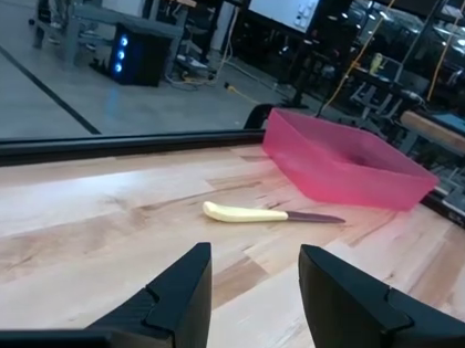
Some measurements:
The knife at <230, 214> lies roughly 10.7 in from the fingertips.
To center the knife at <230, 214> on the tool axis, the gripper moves 0.1 in left and 3.6 in down.
